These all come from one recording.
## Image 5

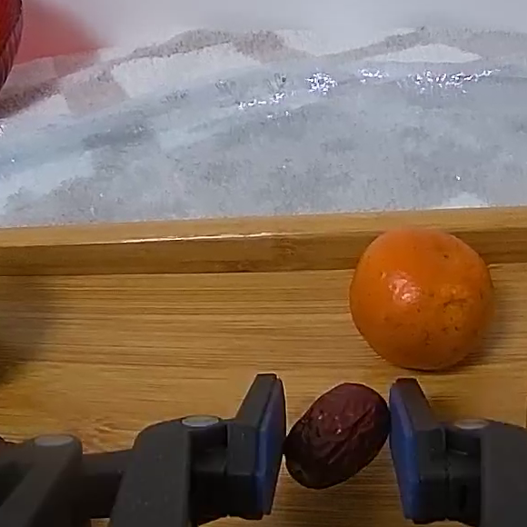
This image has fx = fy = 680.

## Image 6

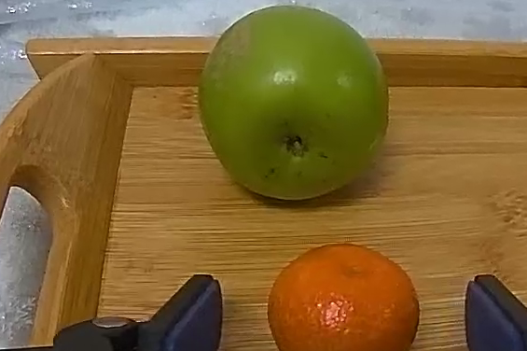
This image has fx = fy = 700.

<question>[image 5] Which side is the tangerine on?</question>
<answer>Right.</answer>
